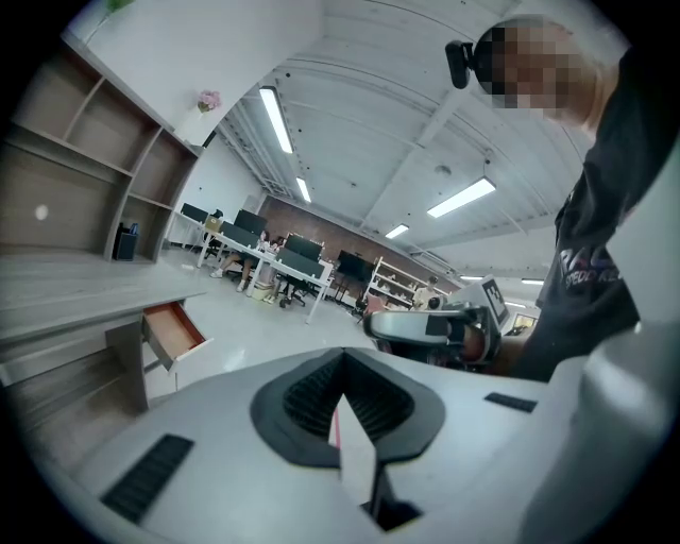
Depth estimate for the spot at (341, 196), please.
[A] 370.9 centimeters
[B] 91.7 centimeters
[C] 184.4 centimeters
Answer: [A]
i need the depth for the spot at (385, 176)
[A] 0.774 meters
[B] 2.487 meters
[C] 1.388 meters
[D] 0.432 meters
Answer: [B]
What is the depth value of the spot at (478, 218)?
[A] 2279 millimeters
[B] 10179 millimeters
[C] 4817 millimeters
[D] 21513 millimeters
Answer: [A]
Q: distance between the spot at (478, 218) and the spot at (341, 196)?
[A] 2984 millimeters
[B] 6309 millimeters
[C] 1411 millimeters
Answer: [A]
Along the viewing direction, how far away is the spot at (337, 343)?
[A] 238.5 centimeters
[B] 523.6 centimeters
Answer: [A]
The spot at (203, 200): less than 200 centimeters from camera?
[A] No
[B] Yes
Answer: [A]
